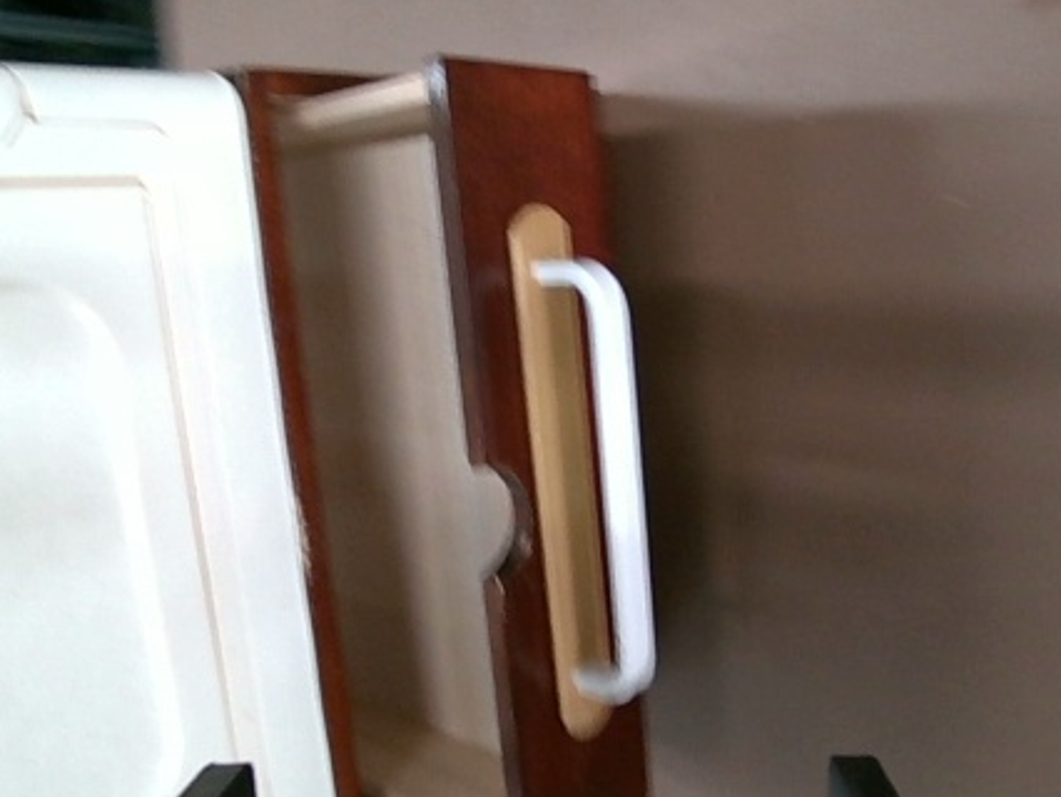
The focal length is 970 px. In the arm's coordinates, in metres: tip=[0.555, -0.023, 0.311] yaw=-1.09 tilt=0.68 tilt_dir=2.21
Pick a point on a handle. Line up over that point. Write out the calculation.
Handle: at (603, 297)
Going straight down, the gripper lands at: (1041, 383)
Offset right in the image ≈ -0.139 m
Offset up in the image ≈ 0.038 m
Image right, in the arm's axes = (cos(yaw), sin(yaw)) = (cos(-1.09), sin(-1.09)) = (0.462, -0.887)
Image up, in the arm's axes = (-sin(yaw), cos(yaw)) = (0.887, 0.462)
Move = offset right · image right + offset up · image up = -0.139 · (0.462, -0.887) + 0.038 · (0.887, 0.462) = (-0.031, 0.141) m
New position = tip + move = (0.555, -0.023) + (-0.031, 0.141) = (0.524, 0.118) m
Distance to move = √((-0.031)² + 0.141²) = 0.144 m
Lined up to begin with (within 0.02 m)? 0.144 ≥ 0.02, so no
